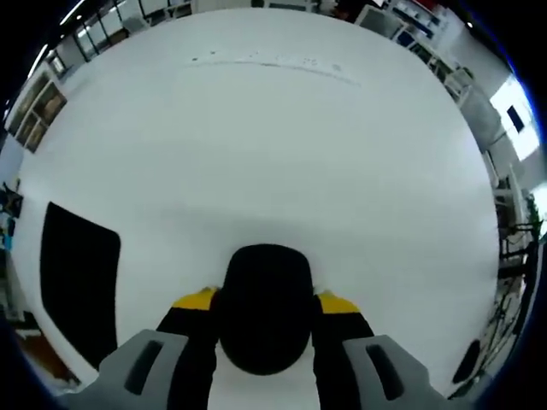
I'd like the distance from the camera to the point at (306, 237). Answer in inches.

I'd estimate 5.4 inches.

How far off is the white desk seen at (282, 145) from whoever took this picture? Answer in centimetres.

Depth: 15.6 centimetres.

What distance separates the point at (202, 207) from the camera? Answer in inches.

Close to 5.5 inches.

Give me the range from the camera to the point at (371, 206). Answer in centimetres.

Roughly 14.4 centimetres.

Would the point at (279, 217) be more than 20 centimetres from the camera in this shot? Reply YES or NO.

NO

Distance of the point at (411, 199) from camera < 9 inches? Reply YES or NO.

YES

